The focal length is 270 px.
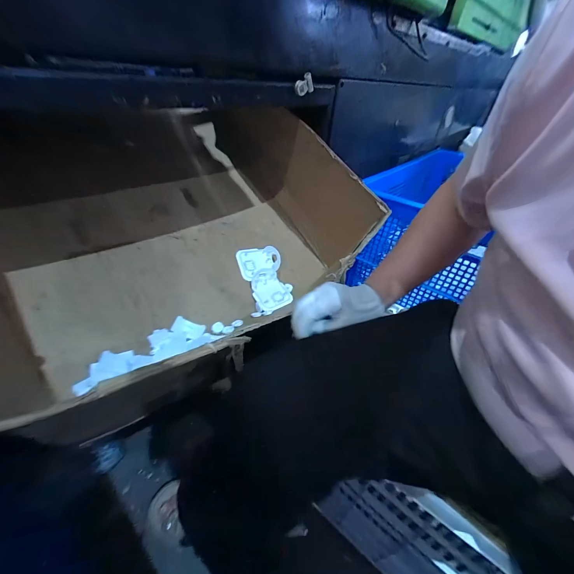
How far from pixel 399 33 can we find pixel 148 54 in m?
0.556

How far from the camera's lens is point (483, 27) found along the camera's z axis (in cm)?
116.7

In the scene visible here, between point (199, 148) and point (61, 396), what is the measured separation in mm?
696

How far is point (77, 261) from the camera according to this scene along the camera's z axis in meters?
0.521

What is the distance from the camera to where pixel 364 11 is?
548 millimetres

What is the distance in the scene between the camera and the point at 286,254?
0.753 m

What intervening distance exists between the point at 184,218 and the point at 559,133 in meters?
0.693

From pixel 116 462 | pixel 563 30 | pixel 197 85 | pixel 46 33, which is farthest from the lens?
pixel 116 462

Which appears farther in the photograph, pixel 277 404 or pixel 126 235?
pixel 277 404

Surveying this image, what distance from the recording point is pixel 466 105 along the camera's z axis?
3.974ft

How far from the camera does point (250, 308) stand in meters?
0.652

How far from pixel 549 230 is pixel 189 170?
82.5 centimetres

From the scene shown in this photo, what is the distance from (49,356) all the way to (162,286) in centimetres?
22.3

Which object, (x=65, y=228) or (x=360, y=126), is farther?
(x=360, y=126)

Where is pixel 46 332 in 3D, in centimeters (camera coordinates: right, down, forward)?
(-40.4, 7.7, 45.5)

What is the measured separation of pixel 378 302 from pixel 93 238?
59.4 centimetres

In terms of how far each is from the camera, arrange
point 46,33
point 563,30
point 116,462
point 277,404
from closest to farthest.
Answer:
point 563,30, point 46,33, point 116,462, point 277,404

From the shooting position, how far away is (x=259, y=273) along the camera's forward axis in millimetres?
694

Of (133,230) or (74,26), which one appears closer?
(74,26)

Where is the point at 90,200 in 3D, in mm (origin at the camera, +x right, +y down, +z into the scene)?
(-423, -186, 585)

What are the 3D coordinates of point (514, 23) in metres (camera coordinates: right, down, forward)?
(1.066, -1.238, 1.274)

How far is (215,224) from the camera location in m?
0.713

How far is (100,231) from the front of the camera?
0.592 m
